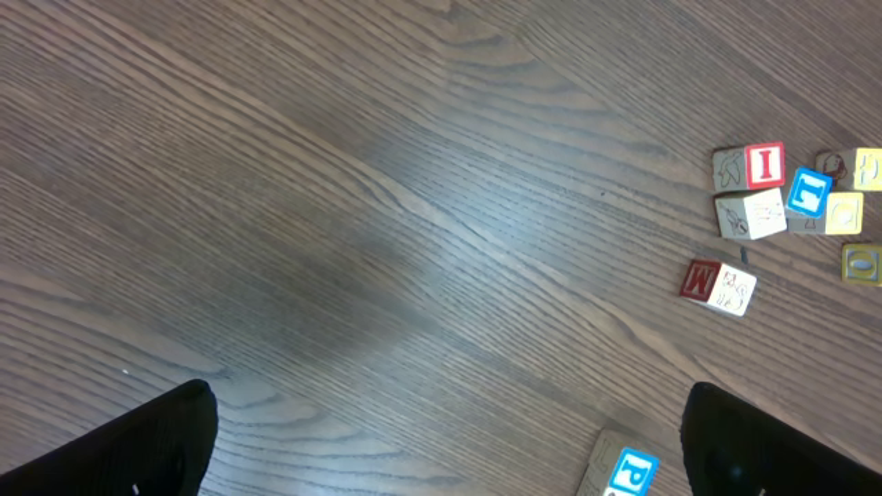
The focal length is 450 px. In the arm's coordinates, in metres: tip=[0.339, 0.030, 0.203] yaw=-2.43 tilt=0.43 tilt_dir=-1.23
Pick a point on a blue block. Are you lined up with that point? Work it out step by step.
Blue block: pixel (813, 185)
Going straight down, the gripper lands at: (389, 280)
Offset right in the picture ≈ 0.293 m
Offset up in the picture ≈ 0.070 m
Picture right, in the arm's axes = (cos(yaw), sin(yaw)) = (cos(-2.43), sin(-2.43)) = (-0.757, -0.653)
Picture up, in the arm's axes = (-sin(yaw), cos(yaw)) = (0.653, -0.757)
Move = offset right × picture right + offset up × picture up = 0.293 × (-0.757, -0.653) + 0.070 × (0.653, -0.757) = (-0.176, -0.244) m
New position = tip + move = (0.339, 0.030) + (-0.176, -0.244) = (0.163, -0.214) m
Distance to move = √((-0.176)² + (-0.244)²) = 0.301 m
Lined up (within 0.02 m)? 0.301 ≥ 0.02, so no
